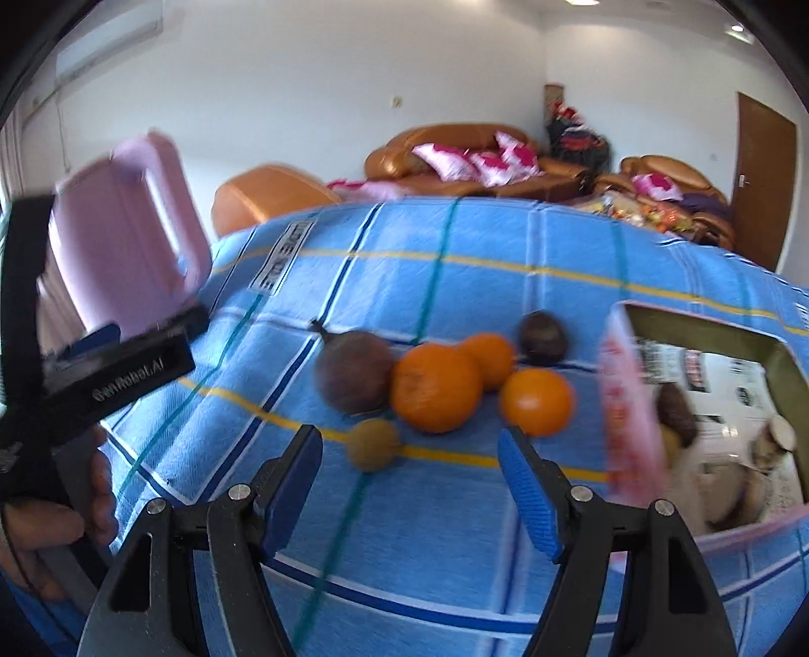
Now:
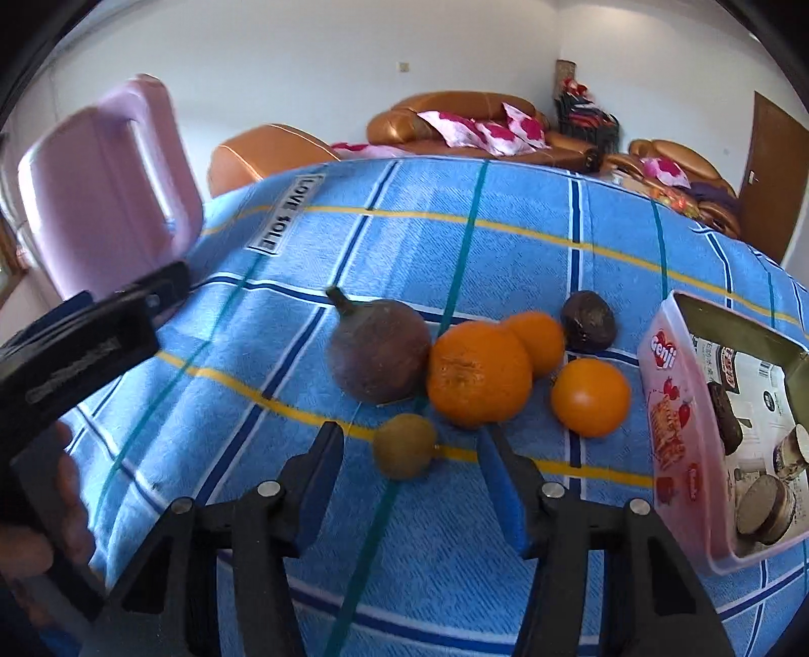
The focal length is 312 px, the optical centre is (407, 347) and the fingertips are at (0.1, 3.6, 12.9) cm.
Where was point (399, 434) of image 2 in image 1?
[367, 436]
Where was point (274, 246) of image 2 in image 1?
[272, 286]
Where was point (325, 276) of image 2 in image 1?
[316, 310]
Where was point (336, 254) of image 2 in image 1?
[326, 291]
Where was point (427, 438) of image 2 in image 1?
[390, 439]
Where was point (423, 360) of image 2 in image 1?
[388, 377]
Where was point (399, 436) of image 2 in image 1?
[366, 438]
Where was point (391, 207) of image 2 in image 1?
[372, 249]
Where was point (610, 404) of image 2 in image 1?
[554, 407]
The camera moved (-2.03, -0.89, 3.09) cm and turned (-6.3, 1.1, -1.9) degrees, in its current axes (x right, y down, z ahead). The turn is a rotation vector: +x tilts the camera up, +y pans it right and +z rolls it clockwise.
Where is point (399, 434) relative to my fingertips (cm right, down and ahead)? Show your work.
Same point in image 1: (367, 436)
Lens distortion: small
Corrected for the turn = (367, 436) rotated by (6.3, -1.1, 1.9) degrees = (360, 399)
Parallax in x = 360 - 399 = -39 px
Pixels from centre = 360 - 407 = -47 px
Depth = (focal length * move right - pixels from centre * move ahead) / parallax = (312 * (-2.03) - (-47) * 3.09) / (-39) = (-633.36 - (-145.23)) / (-39) = -488.13 / (-39) = 12.5 cm
Right of the camera = (x - centre x) * depth / focal length = (399 - 407) * 12.5 / 312 = -0.3 cm
Down from the camera = (y - centre y) * depth / focal length = (434 - 347) * 12.5 / 312 = 3.5 cm
Offset = (right, down, depth) - fingertips = (-0.3, 3.5, 12.5) - (0.1, 3.6, 12.9) = (-0.4, -0.1, -0.4) cm
Between the fingers? yes
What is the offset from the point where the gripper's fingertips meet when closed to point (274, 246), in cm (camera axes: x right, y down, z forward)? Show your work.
Same point in image 1: (272, 286)
Lens distortion: too large to triangulate
Depth by eye ~ 22.3 cm
Right of the camera ~ -10.7 cm
Down from the camera ~ -8.1 cm
Offset = (right, down, depth) - fingertips = (-10.7, -8.1, 22.3) - (0.1, 3.6, 12.9) = (-10.8, -11.7, 9.4) cm
Between the fingers? no
